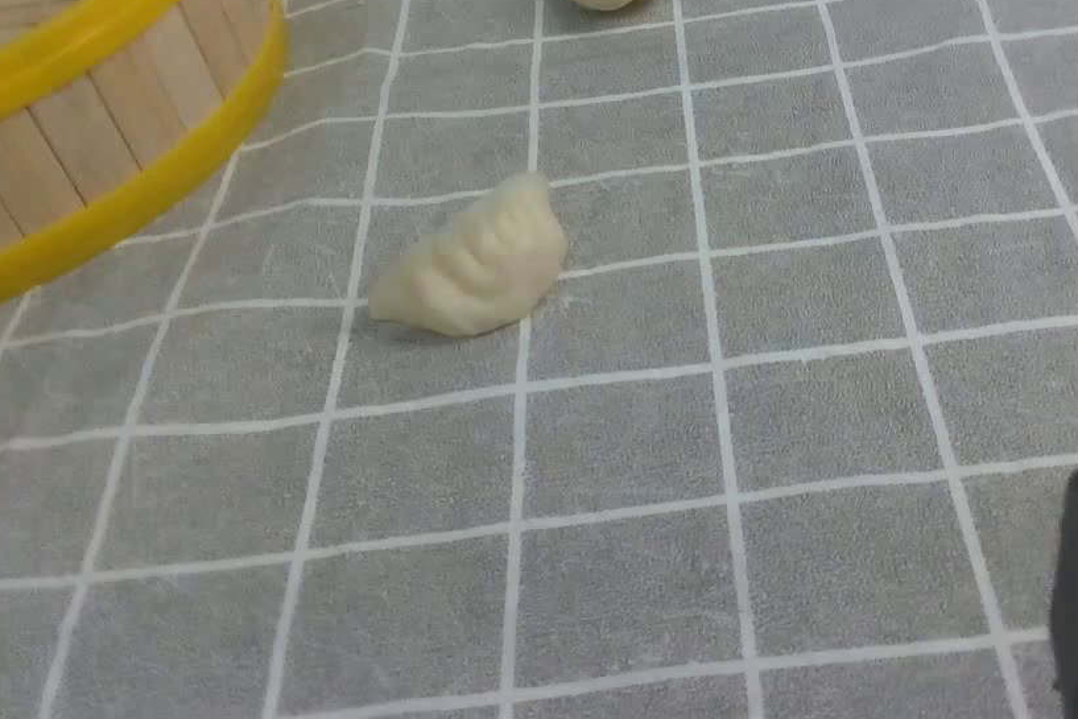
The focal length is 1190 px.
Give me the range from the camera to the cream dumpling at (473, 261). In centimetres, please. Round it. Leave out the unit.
30
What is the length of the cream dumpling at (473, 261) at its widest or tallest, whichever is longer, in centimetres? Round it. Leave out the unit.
5
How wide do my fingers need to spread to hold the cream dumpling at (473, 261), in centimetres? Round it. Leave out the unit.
3
